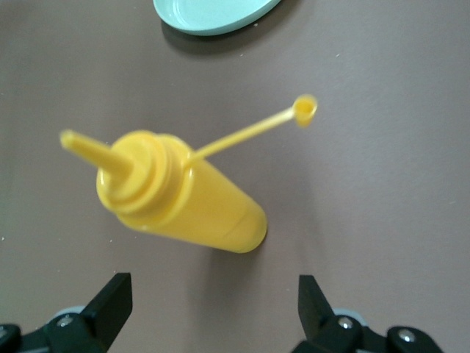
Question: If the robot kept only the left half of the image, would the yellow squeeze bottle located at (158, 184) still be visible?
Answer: Yes.

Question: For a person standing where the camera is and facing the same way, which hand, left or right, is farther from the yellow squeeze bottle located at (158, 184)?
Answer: Right.

